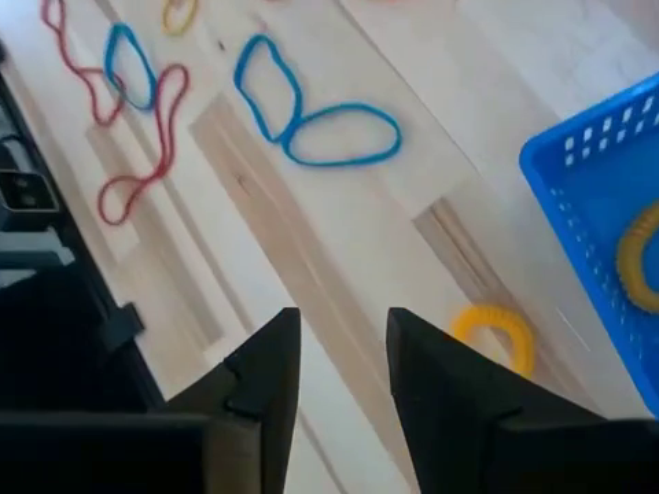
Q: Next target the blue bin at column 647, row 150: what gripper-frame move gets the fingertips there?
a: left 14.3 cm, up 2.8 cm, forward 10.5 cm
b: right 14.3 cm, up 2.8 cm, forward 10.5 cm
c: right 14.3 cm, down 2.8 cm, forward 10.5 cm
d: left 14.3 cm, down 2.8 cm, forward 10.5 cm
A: b
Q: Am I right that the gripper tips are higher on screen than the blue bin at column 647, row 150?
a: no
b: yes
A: a
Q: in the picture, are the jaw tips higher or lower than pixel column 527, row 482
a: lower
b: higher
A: b
